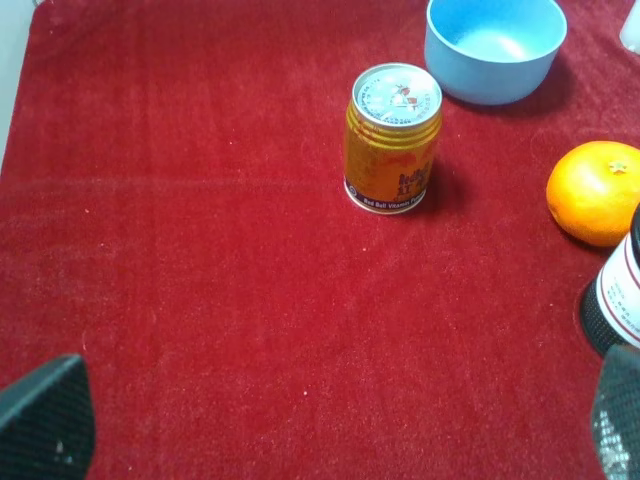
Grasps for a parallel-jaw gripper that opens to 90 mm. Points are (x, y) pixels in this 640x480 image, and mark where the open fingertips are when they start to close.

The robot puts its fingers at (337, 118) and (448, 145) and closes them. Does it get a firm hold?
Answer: Yes

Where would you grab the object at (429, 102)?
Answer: [[331, 123], [454, 138]]

